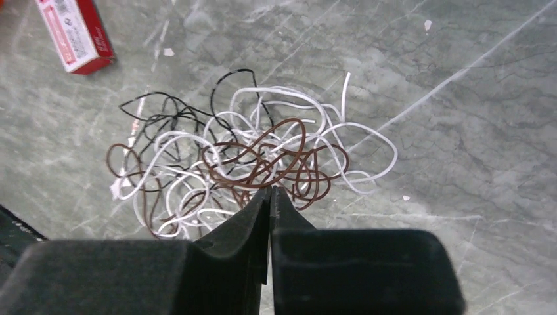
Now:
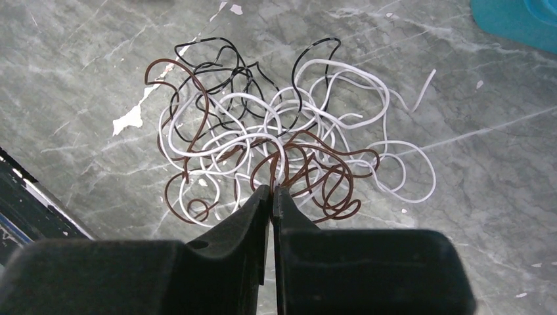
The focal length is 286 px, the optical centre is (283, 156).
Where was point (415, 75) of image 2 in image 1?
[351, 44]
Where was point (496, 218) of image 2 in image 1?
[531, 175]
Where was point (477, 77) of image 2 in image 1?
[421, 18]
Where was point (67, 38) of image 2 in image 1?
[61, 128]
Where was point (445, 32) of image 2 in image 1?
out of view
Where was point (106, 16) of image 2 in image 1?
[80, 99]
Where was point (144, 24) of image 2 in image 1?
[107, 95]
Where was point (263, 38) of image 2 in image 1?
[197, 68]
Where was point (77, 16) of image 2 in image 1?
[62, 108]
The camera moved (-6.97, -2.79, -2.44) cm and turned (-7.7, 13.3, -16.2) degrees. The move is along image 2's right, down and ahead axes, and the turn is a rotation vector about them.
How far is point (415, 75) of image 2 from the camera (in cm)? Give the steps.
Match in image 1: (351, 44)
Lens distortion: small
Corrected for the turn = (351, 44) rotated by (7.7, -13.3, 16.2) degrees = (320, 18)
Disparity in x = 320 - 415 = -95 px
Pixels from centre = 320 - 283 = 37 px
Depth = (focal length * move right - pixels from centre * move ahead) / disparity = (286 * (-6.97) - 37 * (-2.44)) / (-95) = (-1993.42 - (-90.28)) / (-95) = -1903.14 / (-95) = 20.0 cm
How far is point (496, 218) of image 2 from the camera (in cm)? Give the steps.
Match in image 1: (531, 175)
Lens distortion: small
Corrected for the turn = (531, 175) rotated by (7.7, -13.3, 16.2) degrees = (424, 186)
Disparity in x = 424 - 496 = -72 px
Pixels from centre = 424 - 283 = 141 px
Depth = (focal length * move right - pixels from centre * move ahead) / disparity = (286 * (-6.97) - 141 * (-2.44)) / (-72) = (-1993.42 - (-344.04)) / (-72) = -1649.38 / (-72) = 22.9 cm
